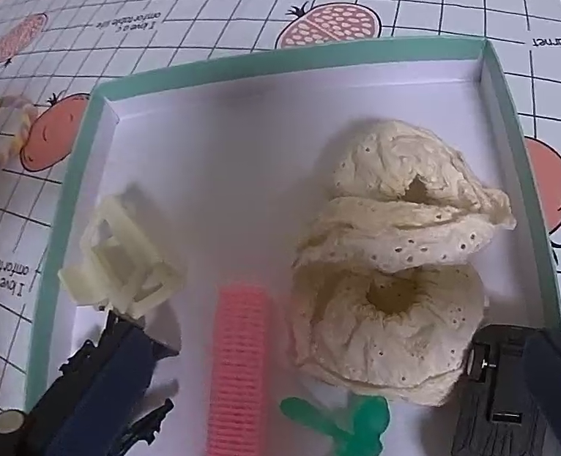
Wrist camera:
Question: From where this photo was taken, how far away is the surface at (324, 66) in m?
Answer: Depth: 0.234 m.

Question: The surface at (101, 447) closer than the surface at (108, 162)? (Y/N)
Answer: Y

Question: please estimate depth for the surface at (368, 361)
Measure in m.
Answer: Around 0.157 m.

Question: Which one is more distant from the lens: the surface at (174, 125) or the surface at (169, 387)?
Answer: The surface at (174, 125) is farther.

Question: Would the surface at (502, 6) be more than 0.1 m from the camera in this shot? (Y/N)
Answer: Y

